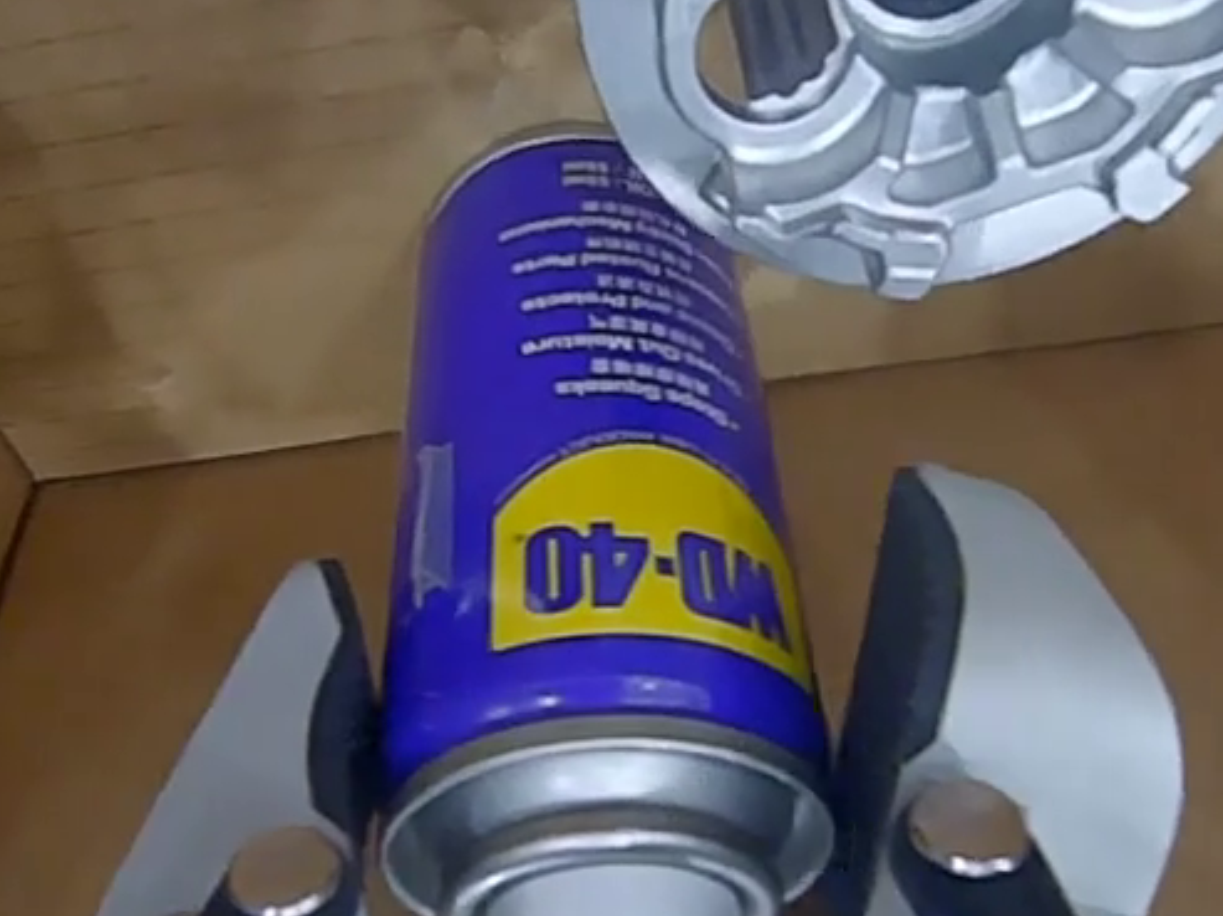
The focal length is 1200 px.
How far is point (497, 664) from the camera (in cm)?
10.2
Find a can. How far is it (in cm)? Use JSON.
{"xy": [601, 664], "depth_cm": 10.1}
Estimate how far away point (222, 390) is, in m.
0.207
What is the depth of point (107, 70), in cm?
16.2
